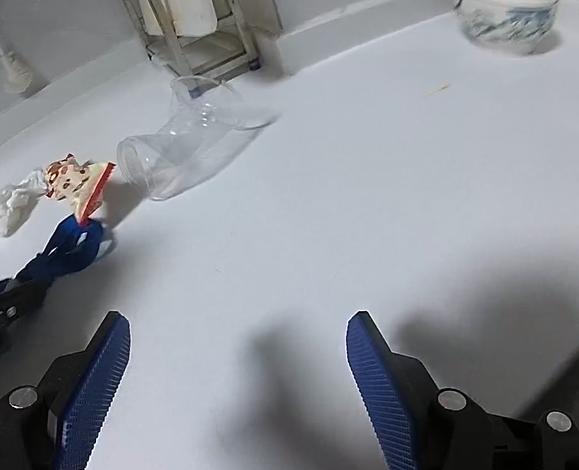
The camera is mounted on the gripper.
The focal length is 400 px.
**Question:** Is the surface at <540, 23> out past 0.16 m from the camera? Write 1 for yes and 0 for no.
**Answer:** 1

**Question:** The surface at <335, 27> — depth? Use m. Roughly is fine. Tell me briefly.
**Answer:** About 0.35 m from the camera.

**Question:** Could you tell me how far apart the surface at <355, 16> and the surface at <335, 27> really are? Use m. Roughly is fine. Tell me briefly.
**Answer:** Estimated: 0.03 m.

